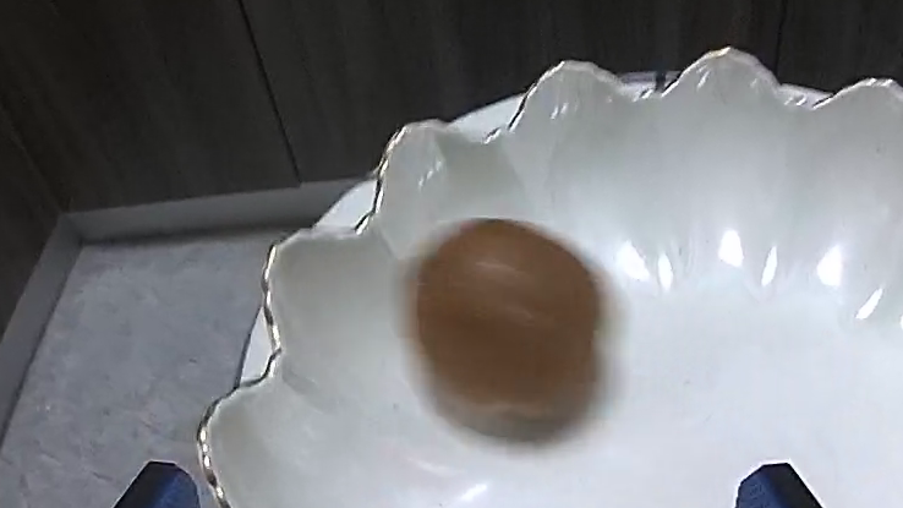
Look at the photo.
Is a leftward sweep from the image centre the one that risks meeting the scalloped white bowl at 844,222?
No.

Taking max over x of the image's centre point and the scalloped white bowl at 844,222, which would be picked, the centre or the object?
The object.

